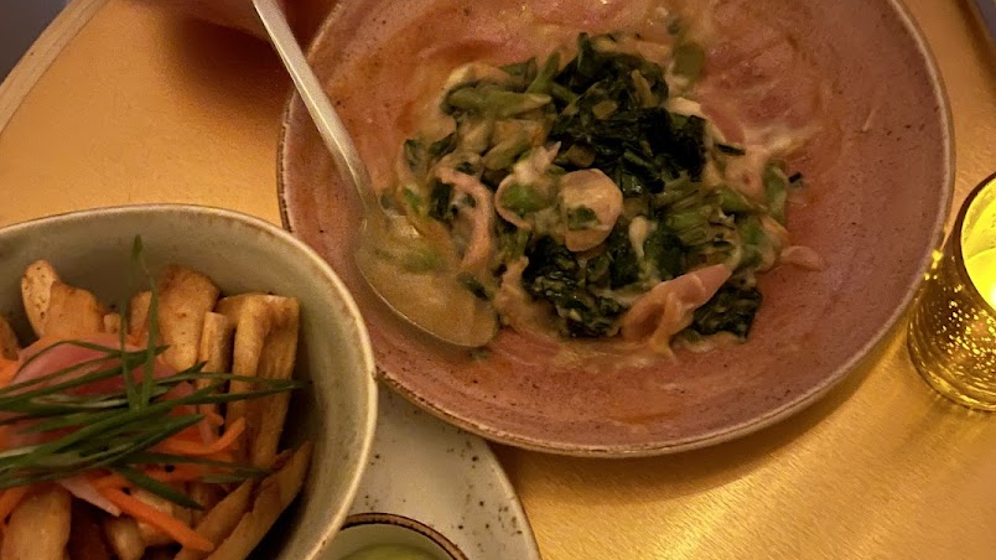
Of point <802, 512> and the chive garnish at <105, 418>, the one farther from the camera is point <802, 512>.
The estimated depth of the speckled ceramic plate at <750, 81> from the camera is 547 mm.
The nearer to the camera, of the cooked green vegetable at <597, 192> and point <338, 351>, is point <338, 351>.
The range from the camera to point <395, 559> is 482 mm.
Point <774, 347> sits 486 mm from the camera.
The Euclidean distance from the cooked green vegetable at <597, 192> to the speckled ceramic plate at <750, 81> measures 89 mm.
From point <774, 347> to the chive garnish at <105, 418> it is 229 mm.
